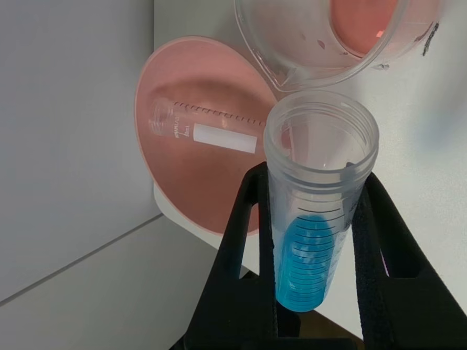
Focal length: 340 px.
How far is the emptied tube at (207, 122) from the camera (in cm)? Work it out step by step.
Actual size ≈ 2.8 cm
Opposite edges: (203, 143), (210, 109)
Size in pixels = √((210 - 203)² + (143 - 109)²) = 35 px
Distance from the camera = focal length · actual size / size in pixels = 340 · 2.8 / 35 = 27.2 cm
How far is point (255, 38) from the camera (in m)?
0.163
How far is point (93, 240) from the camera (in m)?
0.377
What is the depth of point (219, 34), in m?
0.292
